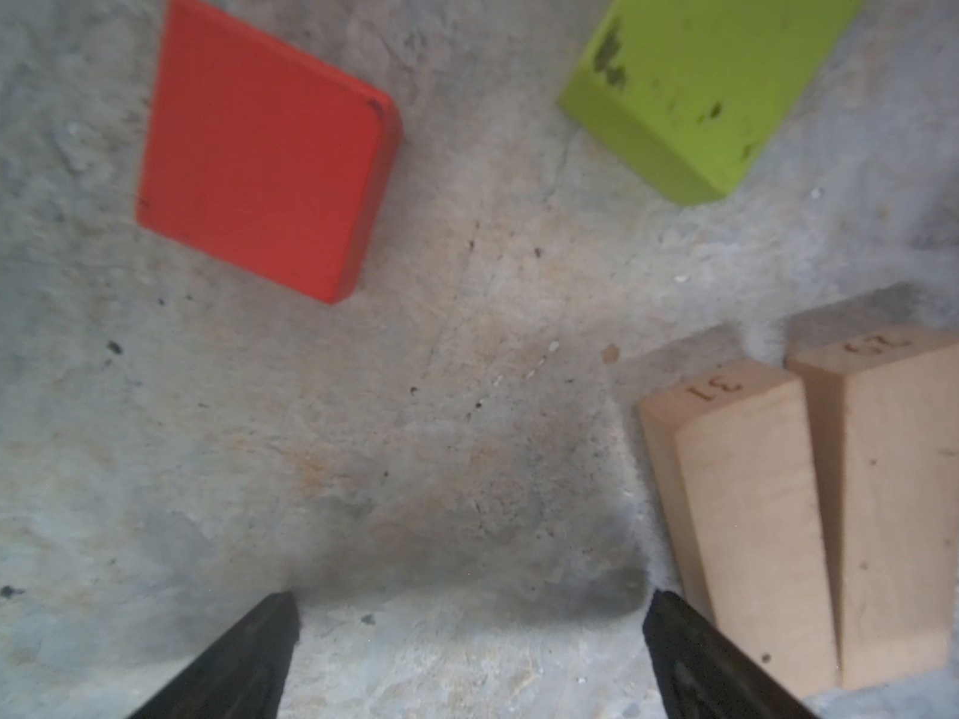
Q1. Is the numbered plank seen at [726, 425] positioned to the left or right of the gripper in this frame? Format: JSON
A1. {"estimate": "right"}

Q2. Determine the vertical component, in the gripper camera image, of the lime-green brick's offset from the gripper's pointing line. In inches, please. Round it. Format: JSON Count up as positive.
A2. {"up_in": 4}

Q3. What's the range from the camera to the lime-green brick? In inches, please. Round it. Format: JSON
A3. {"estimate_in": 2}

